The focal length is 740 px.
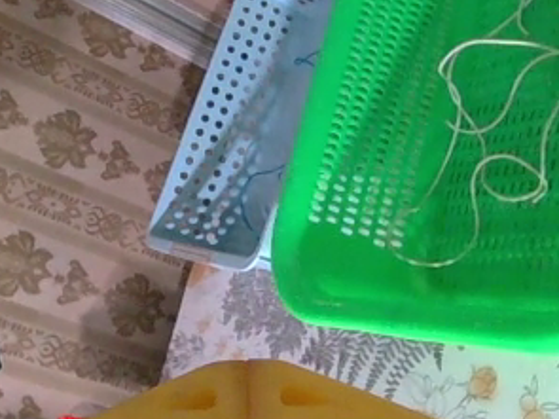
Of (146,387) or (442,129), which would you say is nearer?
(442,129)

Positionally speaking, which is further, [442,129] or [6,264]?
[6,264]

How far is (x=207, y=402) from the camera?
8.3 centimetres

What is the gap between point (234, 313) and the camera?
2.224ft

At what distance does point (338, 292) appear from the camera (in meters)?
0.444

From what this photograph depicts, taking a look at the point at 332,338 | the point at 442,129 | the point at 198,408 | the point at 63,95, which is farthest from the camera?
the point at 63,95

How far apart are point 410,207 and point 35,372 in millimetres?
447

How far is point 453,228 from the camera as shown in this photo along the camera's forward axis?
1.583ft

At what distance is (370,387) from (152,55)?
0.512 m

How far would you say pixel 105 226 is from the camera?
2.656ft

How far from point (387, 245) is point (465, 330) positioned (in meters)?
0.173

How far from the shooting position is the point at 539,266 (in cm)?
42.1

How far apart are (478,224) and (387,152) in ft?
0.263

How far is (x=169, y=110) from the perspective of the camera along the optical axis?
86.8 centimetres

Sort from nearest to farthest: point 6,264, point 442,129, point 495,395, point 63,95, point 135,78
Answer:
point 495,395 → point 442,129 → point 6,264 → point 63,95 → point 135,78

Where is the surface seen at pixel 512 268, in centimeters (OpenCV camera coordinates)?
(13.2, 3.2, 43.6)

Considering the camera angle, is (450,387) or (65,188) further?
(65,188)

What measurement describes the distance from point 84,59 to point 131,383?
358mm

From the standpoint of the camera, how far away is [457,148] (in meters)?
0.501

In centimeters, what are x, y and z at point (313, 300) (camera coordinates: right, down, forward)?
(1.8, 5.0, 42.6)

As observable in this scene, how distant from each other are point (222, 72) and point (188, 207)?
0.135 meters

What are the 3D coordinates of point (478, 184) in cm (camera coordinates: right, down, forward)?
(12.5, -1.6, 47.7)

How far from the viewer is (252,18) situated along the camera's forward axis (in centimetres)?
72.8
